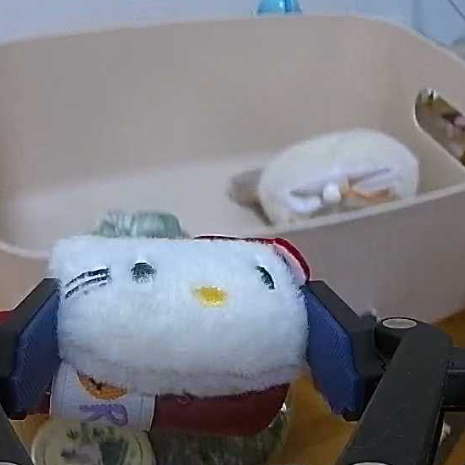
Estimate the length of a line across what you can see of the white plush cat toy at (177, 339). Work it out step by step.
True span ~ 4.4 cm
Opposite edges: (177, 428), (179, 239)
Span in pixels = sqrt((179 - 177)**2 + (428 - 239)**2) = 189 px
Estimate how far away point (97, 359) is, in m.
0.126
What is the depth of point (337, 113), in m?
0.458
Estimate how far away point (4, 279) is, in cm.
22.1
